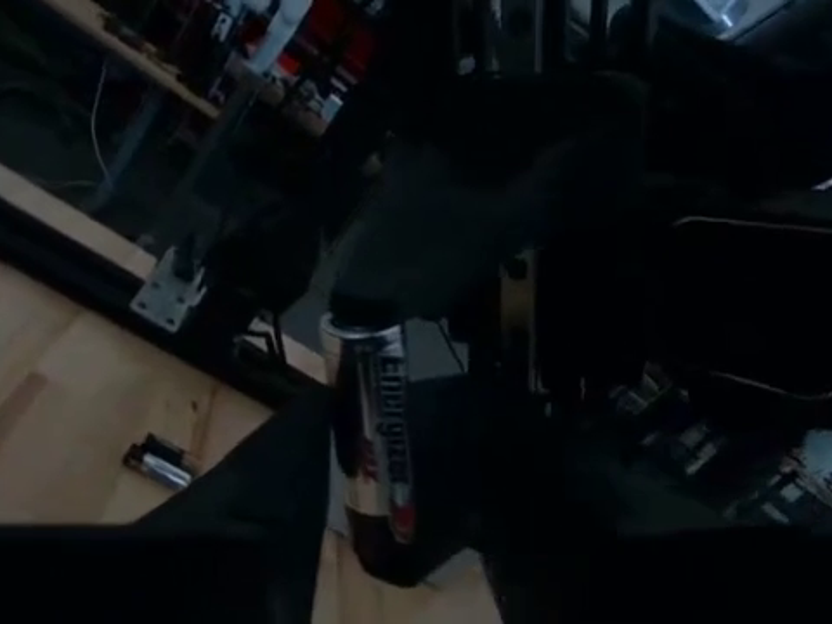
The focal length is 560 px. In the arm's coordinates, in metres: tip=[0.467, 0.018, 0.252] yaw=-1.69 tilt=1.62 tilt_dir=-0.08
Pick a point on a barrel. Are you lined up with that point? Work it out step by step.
Barrel: at (371, 408)
Where the gripper would land, going straight down: below the image
Error right in the image ~ -0.009 m
Error up in the image ~ -0.014 m, after correcting for the viewing angle (in raw pixels, the point is above the landing spot)
Image right, in the arm's axes = (cos(yaw), sin(yaw)) = (cos(-1.69), sin(-1.69)) = (-0.119, -0.993)
Image up, in the arm's axes = (-sin(yaw), cos(yaw)) = (0.993, -0.119)
Move = error right * image right + error up * image up = -0.009 * (-0.119, -0.993) + (-0.014) * (0.993, -0.119) = (-0.013, 0.011) m
New position = tip + move = (0.467, 0.018) + (-0.013, 0.011) = (0.454, 0.029) m
Distance to move = sqrt((-0.013)**2 + 0.011**2) = 0.017 m
Lined up (within 0.02 m)? 0.017 < 0.02, so yes
